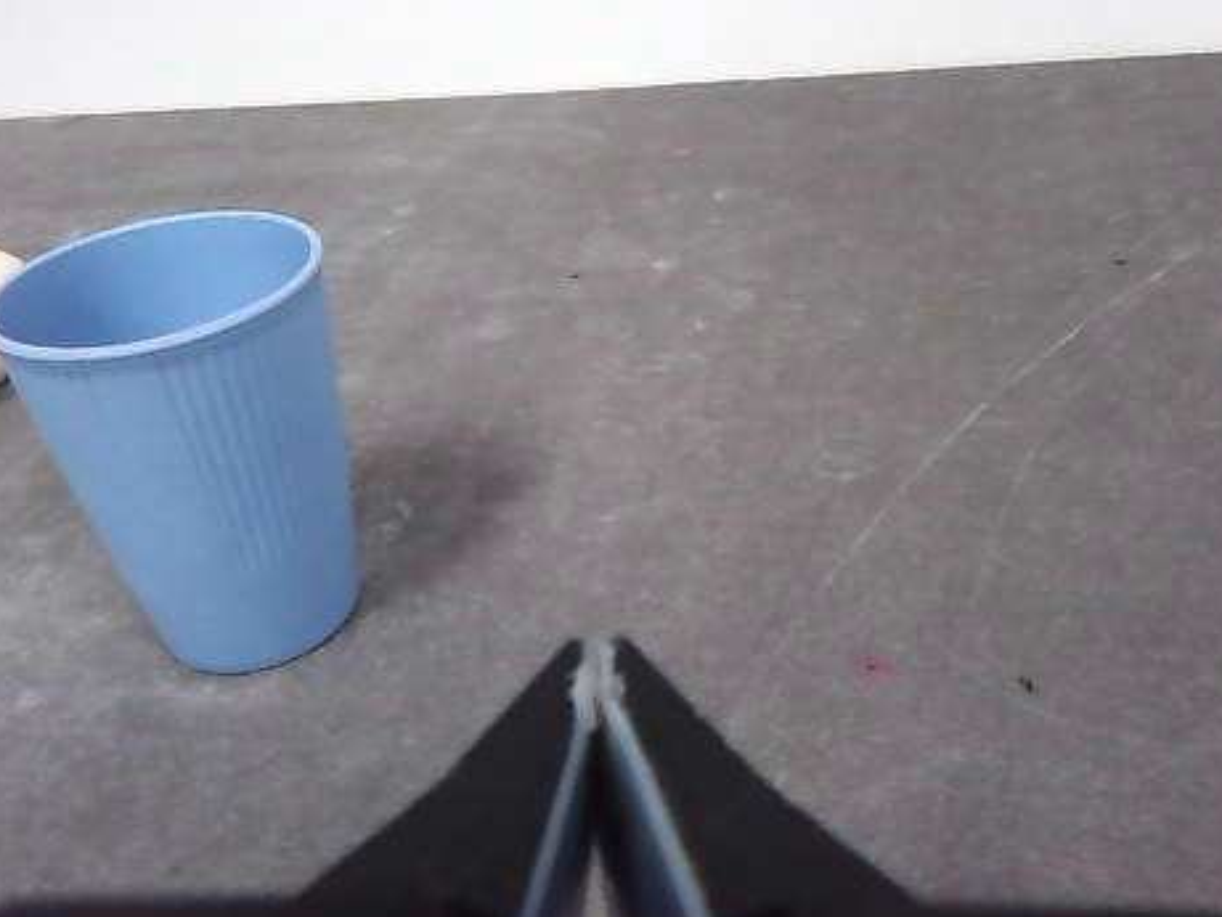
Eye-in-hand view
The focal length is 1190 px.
> need width of the cup
Tell me briefly.
It's about 0.067 m across.
> How much distance separates the camera from the table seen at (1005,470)? Tell me briefly.
It's roughly 0.363 m from the lens.
> Along whichever side is longest, how long is the cup? Tell me briefly.
That's around 0.121 m.
